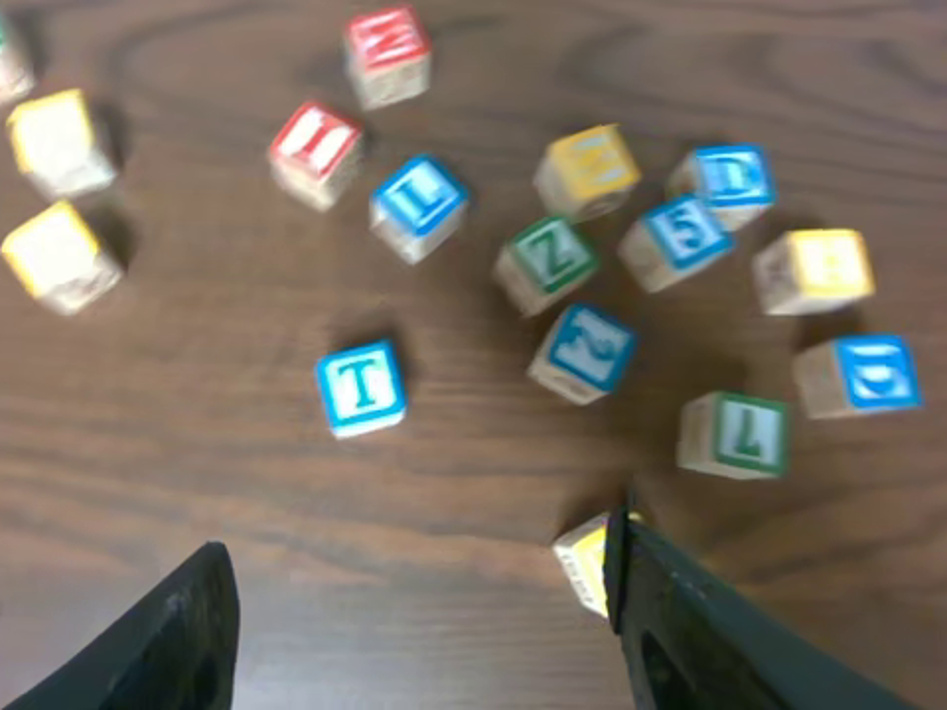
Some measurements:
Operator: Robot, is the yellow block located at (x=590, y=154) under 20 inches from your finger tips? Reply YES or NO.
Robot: YES
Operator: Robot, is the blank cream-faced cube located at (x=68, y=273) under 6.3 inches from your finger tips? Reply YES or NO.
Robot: NO
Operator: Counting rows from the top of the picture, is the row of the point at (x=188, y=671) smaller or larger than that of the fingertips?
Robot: larger
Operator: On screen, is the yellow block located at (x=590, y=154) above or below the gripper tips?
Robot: above
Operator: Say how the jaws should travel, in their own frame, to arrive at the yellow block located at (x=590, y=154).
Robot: right by 3.2 inches / up by 1.3 inches / forward by 8.8 inches
